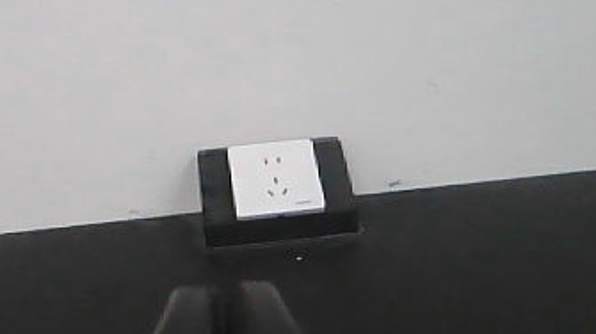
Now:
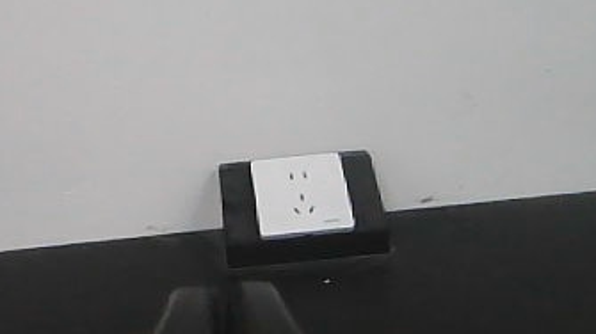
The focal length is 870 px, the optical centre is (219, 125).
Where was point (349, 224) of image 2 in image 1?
[320, 206]
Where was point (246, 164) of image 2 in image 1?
[223, 150]
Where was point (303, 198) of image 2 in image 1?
[276, 181]
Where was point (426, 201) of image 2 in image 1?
[393, 185]
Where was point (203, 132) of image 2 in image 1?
[182, 120]
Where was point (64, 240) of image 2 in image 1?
[50, 225]
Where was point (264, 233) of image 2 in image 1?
[240, 215]
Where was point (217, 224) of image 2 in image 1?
[197, 208]
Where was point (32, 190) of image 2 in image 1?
[19, 177]
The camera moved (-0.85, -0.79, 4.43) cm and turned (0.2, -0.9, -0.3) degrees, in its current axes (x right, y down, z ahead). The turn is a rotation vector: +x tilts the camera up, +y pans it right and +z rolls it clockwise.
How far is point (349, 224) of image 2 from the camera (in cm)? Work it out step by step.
In image 1: (320, 206)
Lens distortion: small
Corrected for the turn = (320, 206) rotated by (-0.2, 0.9, 0.3) degrees = (333, 210)
Shift in x = 333 - 349 = -16 px
Pixels from centre = 333 - 219 = 114 px
Depth = (focal length × move right - pixels from centre × move ahead) / shift = (870 × (-0.85) - 114 × 4.43) / (-16) = (-739.5 - 505.02) / (-16) = -1244.52 / (-16) = 77.8 cm
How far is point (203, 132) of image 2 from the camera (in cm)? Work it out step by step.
In image 1: (182, 120)
Lens distortion: small
Corrected for the turn = (182, 120) rotated by (-0.2, 0.9, 0.3) degrees = (196, 123)
Shift in y = 123 - 132 = -9 px, too small to triangulate
Depth by eye ≈ 83.2 cm
